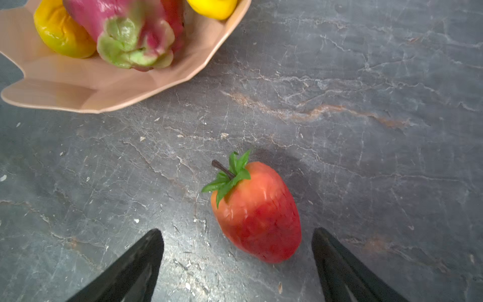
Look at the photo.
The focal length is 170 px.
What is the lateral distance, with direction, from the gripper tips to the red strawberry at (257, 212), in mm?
14 mm to the right
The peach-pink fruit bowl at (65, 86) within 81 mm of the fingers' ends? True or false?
False
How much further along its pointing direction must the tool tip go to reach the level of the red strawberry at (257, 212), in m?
Approximately 0.014 m
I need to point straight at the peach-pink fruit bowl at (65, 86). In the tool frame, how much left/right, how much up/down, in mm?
155 mm to the left / 62 mm up
